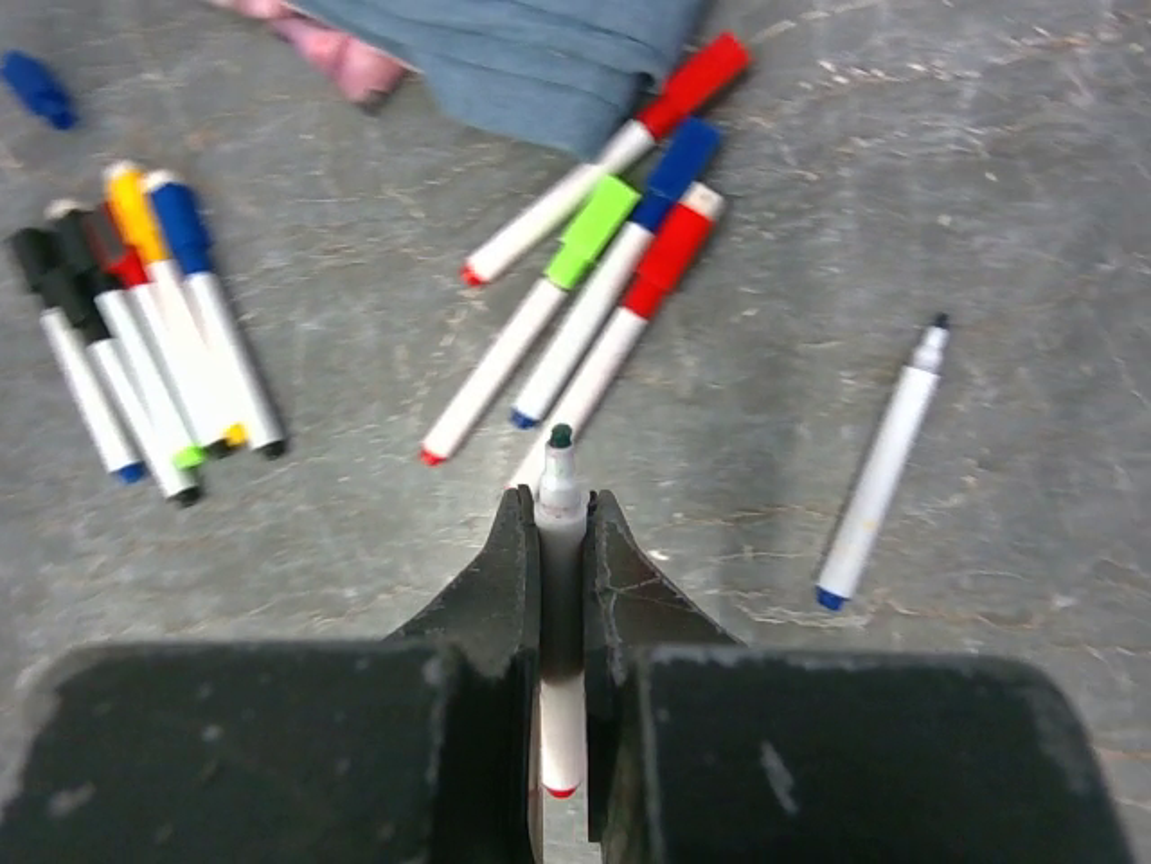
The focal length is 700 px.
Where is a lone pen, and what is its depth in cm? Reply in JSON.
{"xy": [882, 470], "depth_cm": 19.3}
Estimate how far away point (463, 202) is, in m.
0.230
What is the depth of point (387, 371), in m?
0.240
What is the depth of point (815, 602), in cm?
20.6
